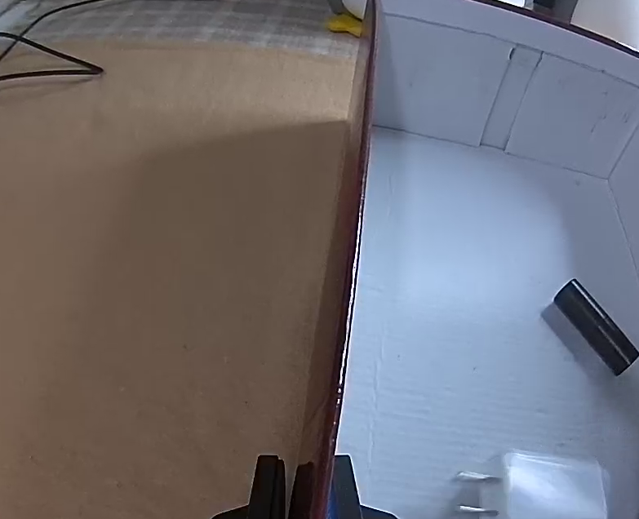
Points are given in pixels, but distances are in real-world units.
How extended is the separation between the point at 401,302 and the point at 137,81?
25.1 centimetres

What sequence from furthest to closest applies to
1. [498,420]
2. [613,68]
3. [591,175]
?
[591,175] > [613,68] > [498,420]

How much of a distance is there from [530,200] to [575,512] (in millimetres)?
190

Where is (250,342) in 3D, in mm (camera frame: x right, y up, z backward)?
(-30, -35, -211)

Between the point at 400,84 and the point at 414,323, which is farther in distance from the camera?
the point at 400,84

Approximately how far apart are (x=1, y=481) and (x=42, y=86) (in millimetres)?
298

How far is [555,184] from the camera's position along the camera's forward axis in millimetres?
300

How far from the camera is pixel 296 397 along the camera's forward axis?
197 millimetres

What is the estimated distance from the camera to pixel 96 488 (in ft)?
0.541

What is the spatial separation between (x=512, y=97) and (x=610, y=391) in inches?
7.02

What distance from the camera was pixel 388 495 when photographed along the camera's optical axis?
6.82 inches

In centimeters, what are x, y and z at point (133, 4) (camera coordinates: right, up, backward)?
(-18.0, 26.3, -43.4)

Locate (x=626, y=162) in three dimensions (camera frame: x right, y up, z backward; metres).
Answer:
(0.204, 0.072, -0.288)

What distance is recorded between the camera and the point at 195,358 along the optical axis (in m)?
0.204

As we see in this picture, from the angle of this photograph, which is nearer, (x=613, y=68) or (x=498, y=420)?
(x=498, y=420)

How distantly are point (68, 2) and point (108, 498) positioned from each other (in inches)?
19.92

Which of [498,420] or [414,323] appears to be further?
[414,323]

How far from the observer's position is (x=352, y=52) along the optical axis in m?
0.380

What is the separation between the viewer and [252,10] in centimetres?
42.6

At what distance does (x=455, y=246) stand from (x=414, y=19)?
0.126 meters

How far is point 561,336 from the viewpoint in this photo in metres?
0.227

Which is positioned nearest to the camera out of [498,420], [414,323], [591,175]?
[498,420]

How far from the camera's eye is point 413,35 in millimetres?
258
